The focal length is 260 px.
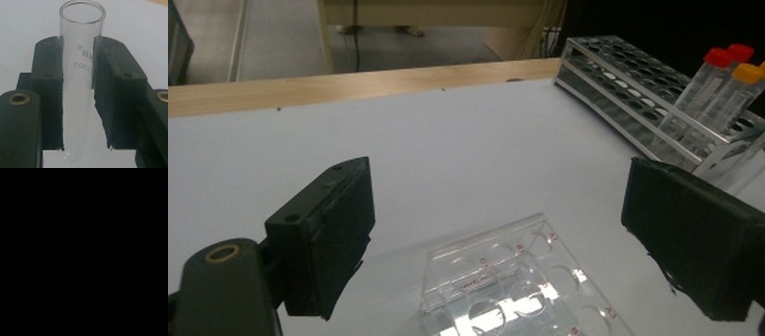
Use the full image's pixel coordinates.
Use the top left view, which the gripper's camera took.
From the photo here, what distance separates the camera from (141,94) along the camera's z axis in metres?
0.08

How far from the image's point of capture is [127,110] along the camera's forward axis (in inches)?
3.21

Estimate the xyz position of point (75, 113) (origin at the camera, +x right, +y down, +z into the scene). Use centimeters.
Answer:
(-0.4, 1.2, 10.4)

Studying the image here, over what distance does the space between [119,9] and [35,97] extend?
33.4cm

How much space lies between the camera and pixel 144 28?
0.35 metres

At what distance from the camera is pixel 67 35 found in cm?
8.4

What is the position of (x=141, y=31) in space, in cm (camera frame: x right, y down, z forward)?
(7.5, -7.0, 34.7)

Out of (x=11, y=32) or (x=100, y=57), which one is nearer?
(x=100, y=57)

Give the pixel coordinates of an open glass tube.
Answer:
[81, 38]

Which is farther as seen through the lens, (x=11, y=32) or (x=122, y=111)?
(x=11, y=32)

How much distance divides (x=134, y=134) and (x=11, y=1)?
1.134 feet

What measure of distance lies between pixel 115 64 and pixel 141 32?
27.8 cm

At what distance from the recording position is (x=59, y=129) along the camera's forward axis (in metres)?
0.08

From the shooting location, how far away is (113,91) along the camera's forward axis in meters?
0.08

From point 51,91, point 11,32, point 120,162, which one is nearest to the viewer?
point 51,91

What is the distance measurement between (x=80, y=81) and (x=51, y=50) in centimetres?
1.5

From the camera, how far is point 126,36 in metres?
0.34

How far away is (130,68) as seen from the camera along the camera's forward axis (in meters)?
0.08
